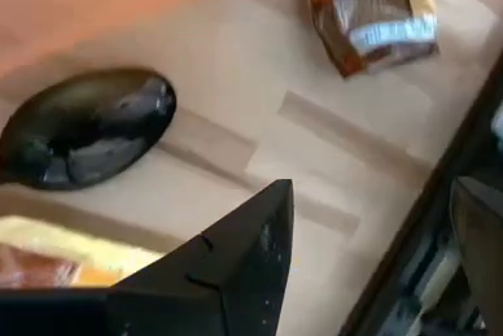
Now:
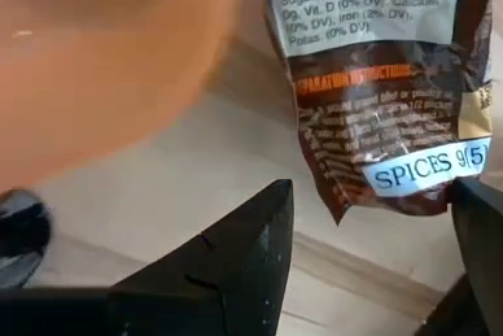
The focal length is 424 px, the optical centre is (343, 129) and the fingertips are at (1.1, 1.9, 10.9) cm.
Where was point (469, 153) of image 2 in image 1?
[421, 27]
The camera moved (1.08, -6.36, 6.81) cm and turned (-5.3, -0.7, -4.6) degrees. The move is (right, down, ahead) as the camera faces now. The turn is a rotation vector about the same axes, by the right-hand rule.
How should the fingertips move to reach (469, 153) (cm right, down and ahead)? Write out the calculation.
Match in image 1: (421, 27)
Lens distortion: small
Corrected for the turn = (421, 27) rotated by (5.3, 0.7, 4.6) degrees = (438, -9)
Parallax in y = -9 - 153 = -162 px
Pixels from centre = -9 - 129 = -138 px
Depth = (focal length · move down - pixels from centre · move ahead) / parallax = (424 · (-6.36) - (-138) · 6.81) / (-162) = (-2696.64 - (-939.78)) / (-162) = -1756.86 / (-162) = 10.8 cm
Right of the camera = (x - centre x) · depth / focal length = (469 - 343) · 10.8 / 424 = 3.2 cm
Down from the camera = (y - centre y) · depth / focal length = (153 - 129) · 10.8 / 424 = 0.6 cm
Offset = (right, down, depth) - fingertips = (3.2, 0.6, 10.8) - (1.1, 1.9, 10.9) = (2.1, -1.3, -0.1) cm
Between the fingers? maybe
